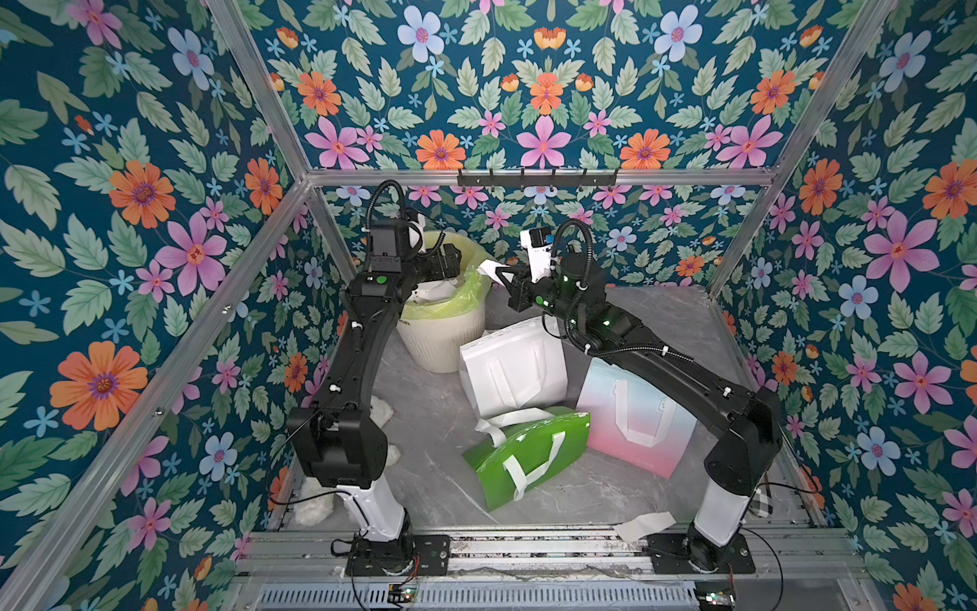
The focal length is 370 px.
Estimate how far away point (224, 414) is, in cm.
72.8
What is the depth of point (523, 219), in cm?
107.4
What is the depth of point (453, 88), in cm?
79.9
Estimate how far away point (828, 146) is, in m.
0.824
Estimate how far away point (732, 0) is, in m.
0.692
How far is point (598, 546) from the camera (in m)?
0.765
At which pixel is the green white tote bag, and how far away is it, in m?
(521, 450), 0.683 m
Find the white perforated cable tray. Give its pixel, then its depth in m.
(427, 595), 0.714 m
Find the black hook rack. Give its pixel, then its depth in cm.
(462, 181), 93.5 cm
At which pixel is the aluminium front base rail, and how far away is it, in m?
(491, 559), 0.764 m
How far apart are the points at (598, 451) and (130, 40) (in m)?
1.075
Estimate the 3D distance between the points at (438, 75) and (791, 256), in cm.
93.2
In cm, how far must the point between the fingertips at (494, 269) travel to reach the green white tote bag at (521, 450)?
34.5
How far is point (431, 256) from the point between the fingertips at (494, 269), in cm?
12.4
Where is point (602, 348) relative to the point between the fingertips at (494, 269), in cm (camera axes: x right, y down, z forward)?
17.6, 14.3, -14.6
